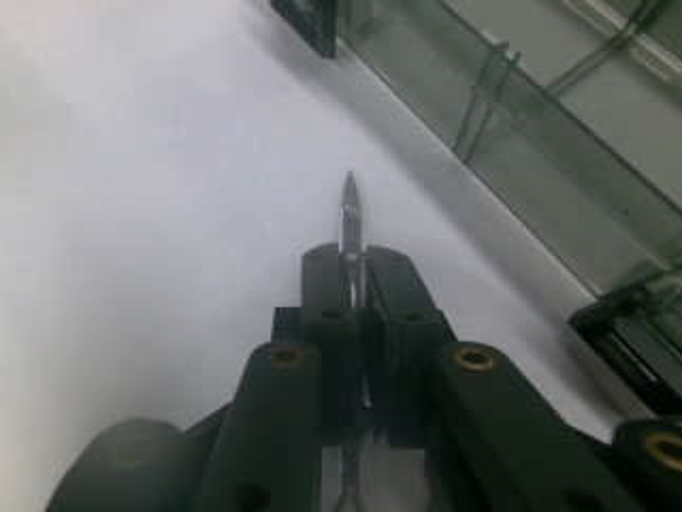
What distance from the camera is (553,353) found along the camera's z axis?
111mm

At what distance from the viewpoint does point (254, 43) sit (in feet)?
0.457

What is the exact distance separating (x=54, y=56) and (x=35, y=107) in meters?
0.019

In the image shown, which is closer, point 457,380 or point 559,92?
point 457,380

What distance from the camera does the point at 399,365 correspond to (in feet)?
0.243

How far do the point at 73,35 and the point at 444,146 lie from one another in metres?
0.123

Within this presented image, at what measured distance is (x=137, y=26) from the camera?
14.4 centimetres

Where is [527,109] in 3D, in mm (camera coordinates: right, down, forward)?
(34, -27, 88)

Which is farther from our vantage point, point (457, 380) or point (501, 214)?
point (501, 214)

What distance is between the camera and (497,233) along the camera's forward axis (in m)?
0.119

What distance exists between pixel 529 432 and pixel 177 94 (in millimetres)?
128

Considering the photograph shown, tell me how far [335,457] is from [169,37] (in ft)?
0.430

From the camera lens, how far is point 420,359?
0.074 meters

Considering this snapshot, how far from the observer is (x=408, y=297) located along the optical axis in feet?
0.267

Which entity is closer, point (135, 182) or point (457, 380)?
point (457, 380)

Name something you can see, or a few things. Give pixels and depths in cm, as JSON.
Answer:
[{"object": "box wall", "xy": [589, 161], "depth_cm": 8.3}]

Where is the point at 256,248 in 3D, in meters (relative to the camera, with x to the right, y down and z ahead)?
(-0.022, -0.002, 0.122)

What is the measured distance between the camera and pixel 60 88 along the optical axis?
5.48 inches
